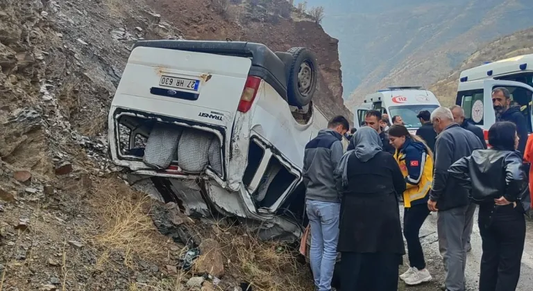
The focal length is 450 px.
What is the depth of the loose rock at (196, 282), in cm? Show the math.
Edge pixels: (187, 281), (204, 281)
Physical size ≈ 12.6 cm
Apparent size = 204 − 187 = 17 px
Distance = focal length × physical size ÷ apparent size = 450 × 12.6 ÷ 17 = 333.5 cm
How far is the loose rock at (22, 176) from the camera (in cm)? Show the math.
Edge pixels: (13, 175), (31, 175)
Physical size ≈ 14.7 cm
Apparent size = 31 − 13 = 18 px
Distance = focal length × physical size ÷ apparent size = 450 × 14.7 ÷ 18 = 367.5 cm
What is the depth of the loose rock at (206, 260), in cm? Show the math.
Edge pixels: (210, 238), (210, 275)
Physical size ≈ 30.1 cm
Apparent size = 275 − 238 = 37 px
Distance = focal length × physical size ÷ apparent size = 450 × 30.1 ÷ 37 = 366.1 cm
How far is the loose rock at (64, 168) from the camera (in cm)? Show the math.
Edge pixels: (55, 168), (72, 168)
Physical size ≈ 16.1 cm
Apparent size = 72 − 55 = 17 px
Distance = focal length × physical size ÷ apparent size = 450 × 16.1 ÷ 17 = 426.2 cm
